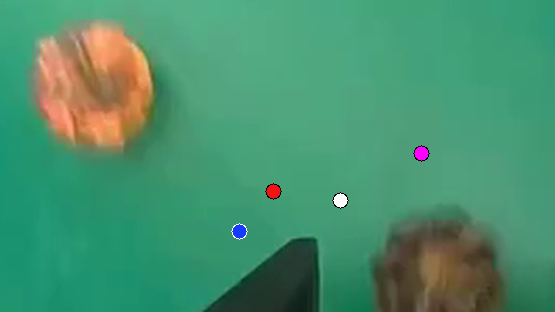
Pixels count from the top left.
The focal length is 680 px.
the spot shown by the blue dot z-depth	12cm
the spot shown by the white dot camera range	12cm
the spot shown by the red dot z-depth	13cm
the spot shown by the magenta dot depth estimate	12cm
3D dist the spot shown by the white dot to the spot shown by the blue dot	2cm
